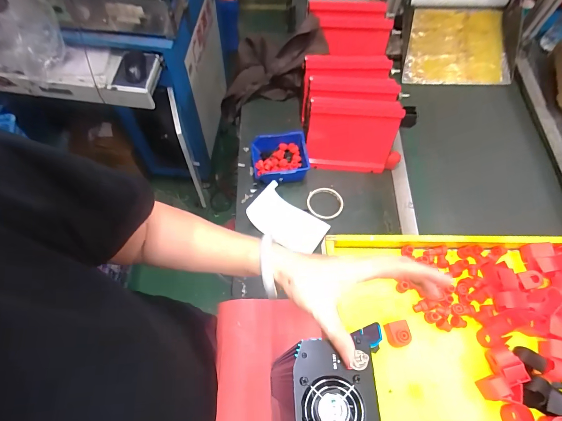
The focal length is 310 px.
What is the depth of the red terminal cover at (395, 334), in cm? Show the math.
Opposite edges: (394, 321), (402, 347)
Actual span ≈ 4.5 cm
Apparent span = √((402 − 394)² + (347 − 321)²) = 27 px
Depth = focal length × actual span / apparent span = 310 × 4.5 / 27 = 51.7 cm
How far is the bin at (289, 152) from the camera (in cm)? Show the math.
Opposite edges: (250, 156), (308, 156)
Actual span ≈ 14.3 cm
Apparent span = 308 − 250 = 58 px
Depth = focal length × actual span / apparent span = 310 × 14.3 / 58 = 76.4 cm
